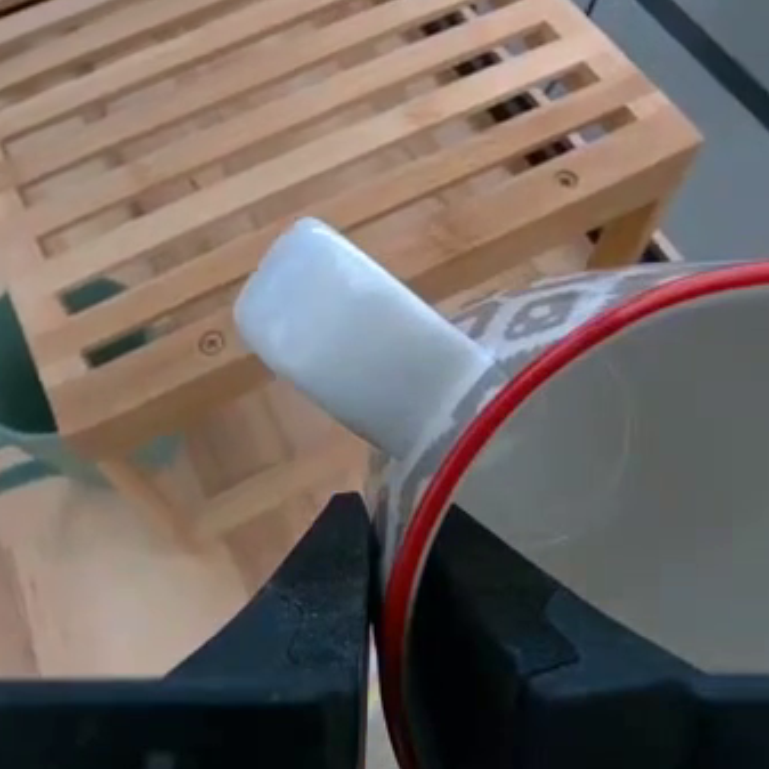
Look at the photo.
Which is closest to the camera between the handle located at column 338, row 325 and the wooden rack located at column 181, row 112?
The handle
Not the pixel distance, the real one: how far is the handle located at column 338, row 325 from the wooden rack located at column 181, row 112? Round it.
25 cm
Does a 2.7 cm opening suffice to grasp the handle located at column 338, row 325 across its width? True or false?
True
